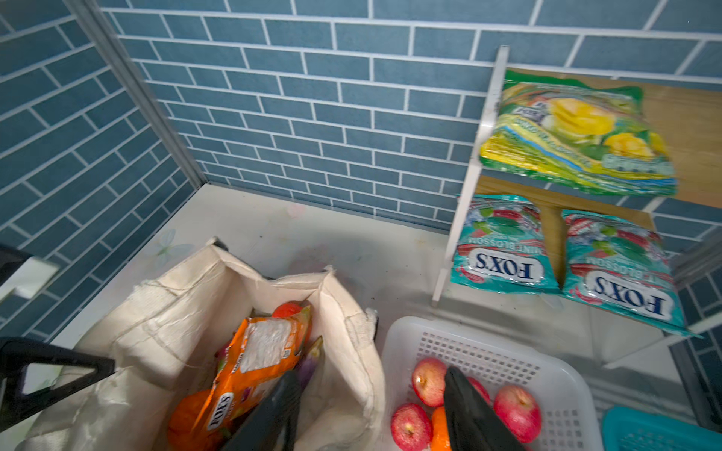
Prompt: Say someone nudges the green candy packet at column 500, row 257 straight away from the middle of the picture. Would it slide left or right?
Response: Right

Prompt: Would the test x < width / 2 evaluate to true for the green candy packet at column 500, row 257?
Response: No

